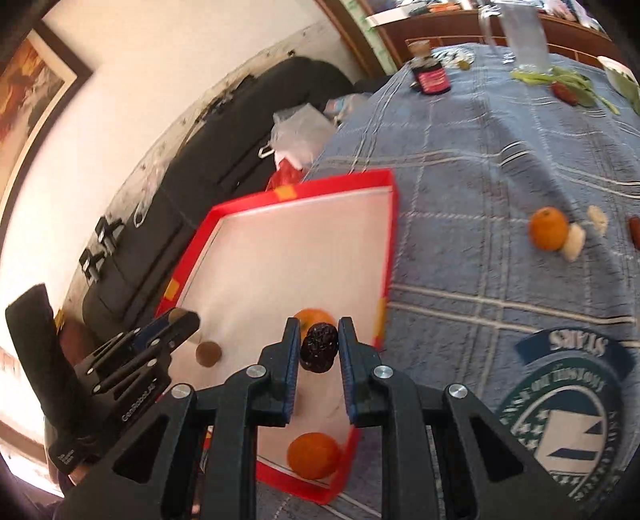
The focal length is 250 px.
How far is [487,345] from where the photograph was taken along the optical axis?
0.120 metres

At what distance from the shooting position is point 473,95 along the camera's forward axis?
9.16 inches

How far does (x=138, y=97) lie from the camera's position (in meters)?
0.741

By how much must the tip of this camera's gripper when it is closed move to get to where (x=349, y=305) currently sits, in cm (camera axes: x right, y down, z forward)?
(2.4, -0.5, 5.7)

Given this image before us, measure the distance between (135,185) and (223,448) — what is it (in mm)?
1313

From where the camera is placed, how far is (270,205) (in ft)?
0.983

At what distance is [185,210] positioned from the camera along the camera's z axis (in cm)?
89.4

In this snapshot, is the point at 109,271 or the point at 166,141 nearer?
the point at 109,271

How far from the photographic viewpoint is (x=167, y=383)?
11.8cm

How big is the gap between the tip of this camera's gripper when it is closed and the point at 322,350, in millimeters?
13

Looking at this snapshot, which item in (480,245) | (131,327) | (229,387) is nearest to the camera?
(229,387)

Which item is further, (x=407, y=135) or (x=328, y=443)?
(x=407, y=135)

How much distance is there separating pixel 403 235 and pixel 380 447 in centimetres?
16.4

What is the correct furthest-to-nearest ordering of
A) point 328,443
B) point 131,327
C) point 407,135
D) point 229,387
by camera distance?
point 131,327 → point 407,135 → point 328,443 → point 229,387

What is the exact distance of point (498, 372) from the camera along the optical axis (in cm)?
10.7

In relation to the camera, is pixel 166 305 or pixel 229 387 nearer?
pixel 229 387

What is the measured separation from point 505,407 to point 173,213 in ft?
3.596

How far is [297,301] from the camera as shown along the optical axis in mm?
210

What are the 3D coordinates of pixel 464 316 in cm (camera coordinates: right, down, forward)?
(9.7, 3.4, 13.9)

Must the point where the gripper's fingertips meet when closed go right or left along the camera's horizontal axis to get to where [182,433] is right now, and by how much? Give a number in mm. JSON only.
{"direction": "left", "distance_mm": 40}

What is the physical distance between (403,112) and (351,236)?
0.227 m

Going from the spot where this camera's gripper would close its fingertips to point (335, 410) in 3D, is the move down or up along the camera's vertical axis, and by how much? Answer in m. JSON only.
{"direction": "down", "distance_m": 0.063}

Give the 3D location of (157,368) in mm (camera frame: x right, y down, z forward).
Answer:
(-95, 62, 115)

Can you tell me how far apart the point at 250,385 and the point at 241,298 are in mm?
181

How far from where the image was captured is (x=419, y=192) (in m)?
0.212

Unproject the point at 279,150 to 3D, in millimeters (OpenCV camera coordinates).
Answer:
(-118, -356, 706)

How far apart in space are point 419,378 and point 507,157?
20.9 cm
